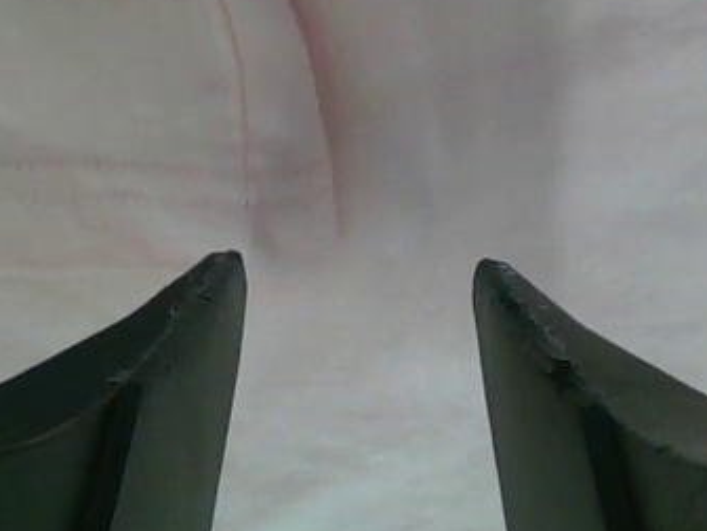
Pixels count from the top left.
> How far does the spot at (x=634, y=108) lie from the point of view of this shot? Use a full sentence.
The spot at (x=634, y=108) sits 16cm from the camera.
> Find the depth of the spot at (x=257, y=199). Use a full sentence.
Seen from the camera, the spot at (x=257, y=199) lies at a depth of 18cm.
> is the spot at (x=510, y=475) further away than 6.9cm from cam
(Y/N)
Y
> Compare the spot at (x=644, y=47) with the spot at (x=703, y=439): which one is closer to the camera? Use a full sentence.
Of the spot at (x=703, y=439) and the spot at (x=644, y=47), the one nearer the lens is the spot at (x=703, y=439).
